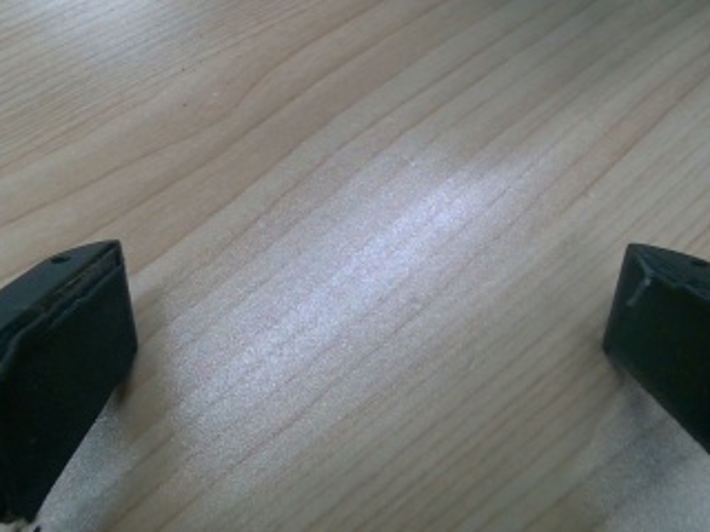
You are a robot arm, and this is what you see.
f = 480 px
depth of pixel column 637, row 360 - 3.2 inches
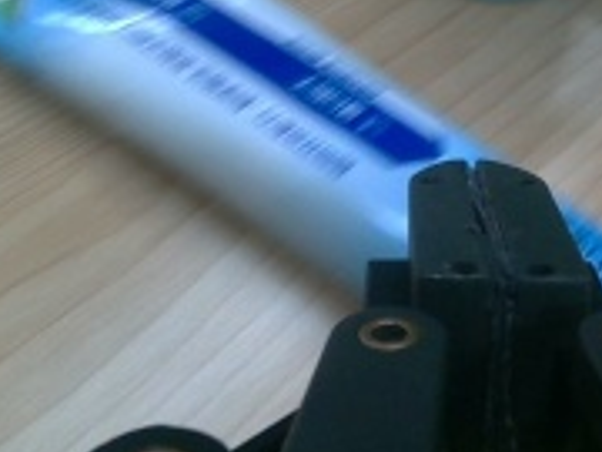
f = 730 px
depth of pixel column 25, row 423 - 5.8 inches
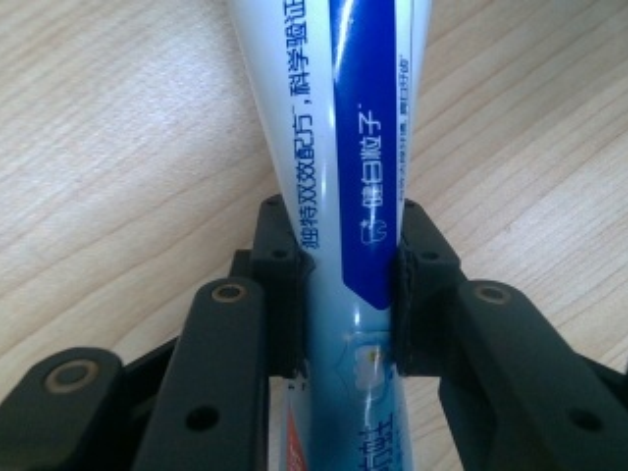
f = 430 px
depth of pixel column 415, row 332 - 3.2 inches
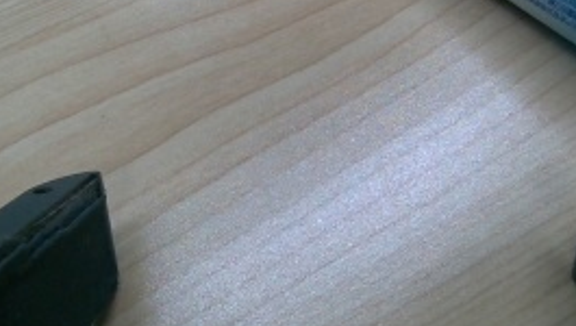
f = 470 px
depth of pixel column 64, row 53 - 4.9 inches
